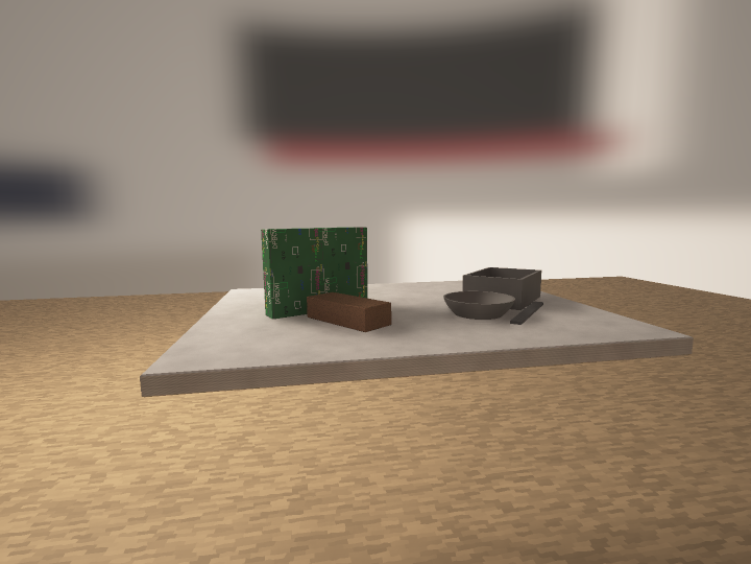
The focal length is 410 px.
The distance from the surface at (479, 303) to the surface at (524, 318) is 12.1 centimeters.
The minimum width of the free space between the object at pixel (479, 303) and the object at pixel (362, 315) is 12.3 centimeters.
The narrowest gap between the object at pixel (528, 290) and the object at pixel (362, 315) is 24.0 centimeters.
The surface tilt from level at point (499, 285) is 90°.
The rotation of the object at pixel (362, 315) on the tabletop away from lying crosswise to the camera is 44°.
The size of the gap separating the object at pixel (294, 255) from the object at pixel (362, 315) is 1.2 centimeters.
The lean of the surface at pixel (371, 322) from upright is 0°.
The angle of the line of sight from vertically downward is 81°.
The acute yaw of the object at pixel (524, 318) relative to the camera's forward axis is 33°.
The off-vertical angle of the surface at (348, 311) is 1°.
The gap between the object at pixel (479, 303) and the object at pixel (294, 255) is 17.1 centimeters.
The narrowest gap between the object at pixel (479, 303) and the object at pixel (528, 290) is 0.7 centimeters.
